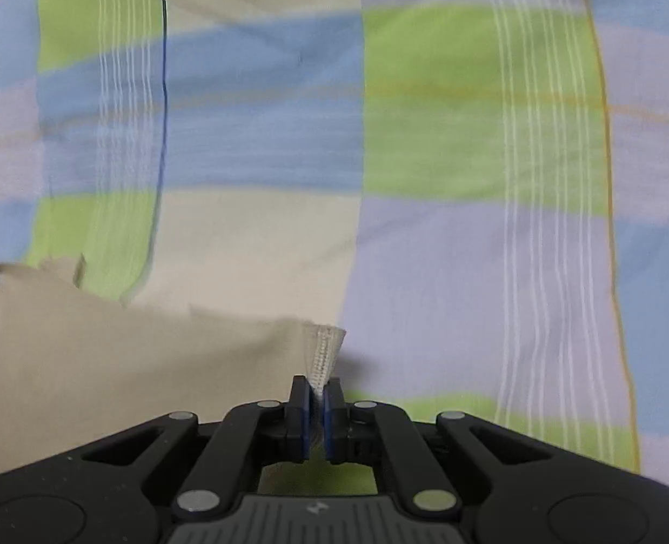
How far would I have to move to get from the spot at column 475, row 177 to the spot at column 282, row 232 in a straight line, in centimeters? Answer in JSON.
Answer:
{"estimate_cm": 13.7}
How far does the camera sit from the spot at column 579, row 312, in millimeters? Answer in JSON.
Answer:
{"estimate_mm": 196}
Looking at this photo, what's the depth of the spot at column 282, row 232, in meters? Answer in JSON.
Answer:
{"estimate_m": 0.280}
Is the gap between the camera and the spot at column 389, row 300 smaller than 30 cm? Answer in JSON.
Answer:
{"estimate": true}
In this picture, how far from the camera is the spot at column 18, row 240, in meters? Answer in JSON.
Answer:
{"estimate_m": 0.344}
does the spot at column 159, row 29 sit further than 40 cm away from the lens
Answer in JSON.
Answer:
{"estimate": false}
